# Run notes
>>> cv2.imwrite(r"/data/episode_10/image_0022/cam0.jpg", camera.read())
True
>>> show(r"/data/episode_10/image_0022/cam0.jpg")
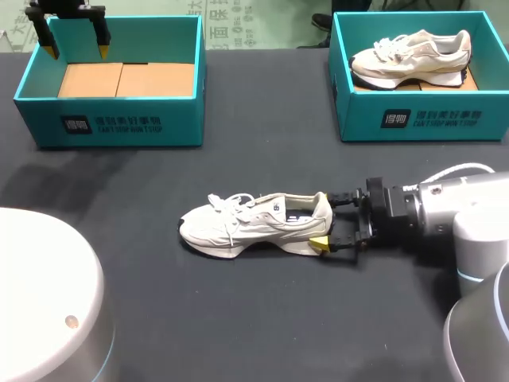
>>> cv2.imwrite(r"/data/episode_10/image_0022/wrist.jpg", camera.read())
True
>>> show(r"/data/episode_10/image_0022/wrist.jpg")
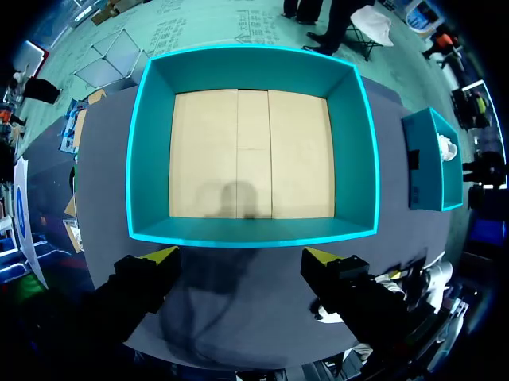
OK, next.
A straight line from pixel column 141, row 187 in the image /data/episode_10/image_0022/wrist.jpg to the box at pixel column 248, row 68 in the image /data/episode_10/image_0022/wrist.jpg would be 27.3 cm long.
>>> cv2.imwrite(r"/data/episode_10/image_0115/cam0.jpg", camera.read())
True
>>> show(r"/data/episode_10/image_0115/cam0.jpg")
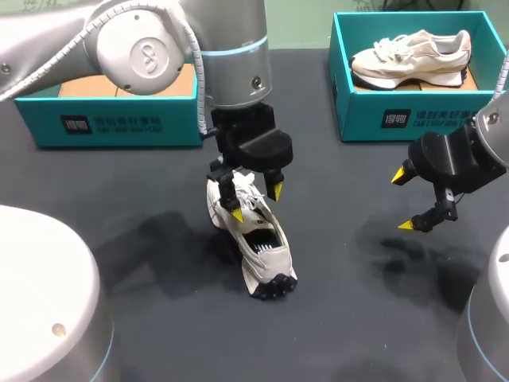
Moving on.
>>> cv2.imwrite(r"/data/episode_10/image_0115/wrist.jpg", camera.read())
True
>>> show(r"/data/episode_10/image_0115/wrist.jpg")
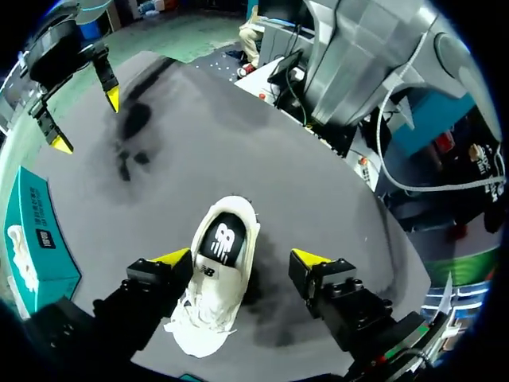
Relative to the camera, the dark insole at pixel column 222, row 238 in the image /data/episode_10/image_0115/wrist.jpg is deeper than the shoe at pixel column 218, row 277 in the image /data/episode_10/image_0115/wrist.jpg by 5.8 cm.
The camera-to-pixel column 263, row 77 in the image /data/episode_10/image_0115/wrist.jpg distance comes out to 71.6 cm.
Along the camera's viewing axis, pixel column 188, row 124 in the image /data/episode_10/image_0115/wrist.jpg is 33.9 cm out.
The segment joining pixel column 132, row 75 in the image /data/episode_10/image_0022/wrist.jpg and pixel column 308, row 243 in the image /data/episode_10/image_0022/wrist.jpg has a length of 141.9 cm.
